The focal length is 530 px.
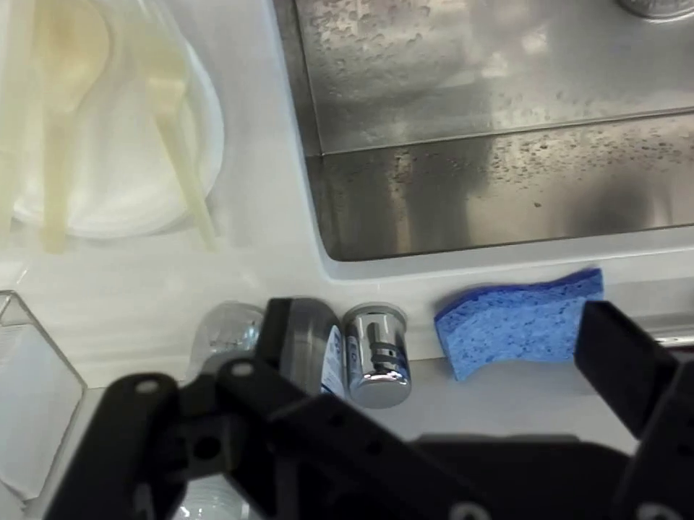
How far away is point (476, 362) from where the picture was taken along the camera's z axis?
1.251 ft

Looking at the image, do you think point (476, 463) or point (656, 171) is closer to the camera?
point (476, 463)

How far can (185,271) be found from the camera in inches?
13.49

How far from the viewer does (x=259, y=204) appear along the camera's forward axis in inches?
12.12

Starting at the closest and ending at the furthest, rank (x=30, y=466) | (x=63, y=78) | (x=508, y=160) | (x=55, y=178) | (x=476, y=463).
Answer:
(x=476, y=463) → (x=63, y=78) → (x=55, y=178) → (x=30, y=466) → (x=508, y=160)

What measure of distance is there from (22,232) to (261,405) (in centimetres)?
28.5

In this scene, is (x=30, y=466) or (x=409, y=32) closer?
(x=30, y=466)

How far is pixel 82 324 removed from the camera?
0.375 metres

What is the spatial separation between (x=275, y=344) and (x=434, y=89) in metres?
0.368

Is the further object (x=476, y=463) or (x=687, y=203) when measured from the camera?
(x=687, y=203)

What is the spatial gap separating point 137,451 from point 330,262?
0.273 meters

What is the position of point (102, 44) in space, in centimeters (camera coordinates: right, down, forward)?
(-11.0, -9.7, 23.7)

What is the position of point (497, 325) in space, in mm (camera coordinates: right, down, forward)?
(101, 44, 359)

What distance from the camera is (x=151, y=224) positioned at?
0.307 m

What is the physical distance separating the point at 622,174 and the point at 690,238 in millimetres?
90

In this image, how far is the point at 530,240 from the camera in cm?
37.6

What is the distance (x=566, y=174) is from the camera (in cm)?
42.7

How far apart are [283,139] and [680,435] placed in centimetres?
23.1

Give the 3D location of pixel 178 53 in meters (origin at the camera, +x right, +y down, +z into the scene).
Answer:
(-0.074, -0.091, 0.232)

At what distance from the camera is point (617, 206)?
15.54 inches

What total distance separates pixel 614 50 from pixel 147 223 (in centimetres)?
38.1

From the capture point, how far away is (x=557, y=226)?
385 millimetres

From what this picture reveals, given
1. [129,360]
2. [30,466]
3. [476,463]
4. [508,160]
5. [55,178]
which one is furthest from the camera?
[508,160]
